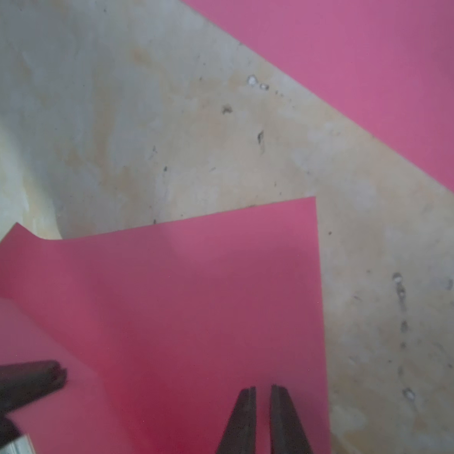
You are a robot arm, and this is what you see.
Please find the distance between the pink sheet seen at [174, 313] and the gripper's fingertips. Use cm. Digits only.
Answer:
5.2
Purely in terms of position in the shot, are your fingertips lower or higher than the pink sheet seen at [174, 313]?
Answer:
lower
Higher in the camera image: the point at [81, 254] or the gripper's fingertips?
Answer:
the point at [81, 254]
